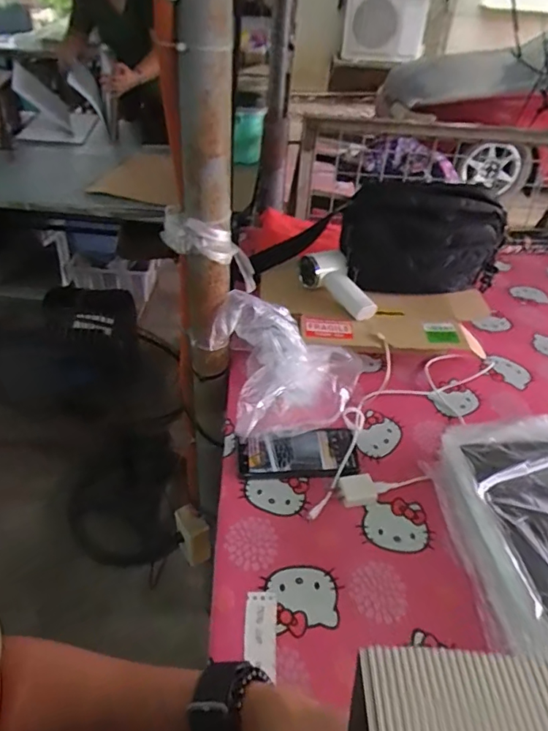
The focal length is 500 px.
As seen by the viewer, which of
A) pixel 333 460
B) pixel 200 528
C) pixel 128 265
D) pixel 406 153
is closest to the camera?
pixel 333 460

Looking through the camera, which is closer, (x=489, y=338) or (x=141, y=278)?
(x=489, y=338)

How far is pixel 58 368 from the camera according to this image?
110.5 cm

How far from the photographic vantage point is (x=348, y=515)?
0.62 meters

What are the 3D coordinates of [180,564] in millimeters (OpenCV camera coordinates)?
(-263, 562, 1415)

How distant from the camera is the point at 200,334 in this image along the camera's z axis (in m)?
0.74

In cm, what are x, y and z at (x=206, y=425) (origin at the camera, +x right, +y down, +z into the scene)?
(-11.8, 10.4, 87.6)

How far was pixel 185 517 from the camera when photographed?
3.441 feet

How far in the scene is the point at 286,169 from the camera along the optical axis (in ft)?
3.88

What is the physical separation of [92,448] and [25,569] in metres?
0.40

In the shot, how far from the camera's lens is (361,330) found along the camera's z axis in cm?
79.6

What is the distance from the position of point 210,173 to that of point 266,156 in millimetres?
613

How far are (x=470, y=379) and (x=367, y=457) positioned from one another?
253 mm

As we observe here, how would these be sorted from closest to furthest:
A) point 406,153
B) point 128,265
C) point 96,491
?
point 406,153 < point 96,491 < point 128,265

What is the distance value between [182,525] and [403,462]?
558 mm

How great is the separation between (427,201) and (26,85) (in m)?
1.80

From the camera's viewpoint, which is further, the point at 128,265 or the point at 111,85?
the point at 128,265

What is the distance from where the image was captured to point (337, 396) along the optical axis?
0.70 metres

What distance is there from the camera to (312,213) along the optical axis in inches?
49.89

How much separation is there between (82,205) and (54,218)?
20.0cm

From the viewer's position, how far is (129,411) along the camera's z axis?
4.049 ft

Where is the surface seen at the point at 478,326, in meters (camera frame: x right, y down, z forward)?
(0.378, -0.072, 0.928)

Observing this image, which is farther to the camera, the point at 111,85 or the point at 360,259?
the point at 111,85
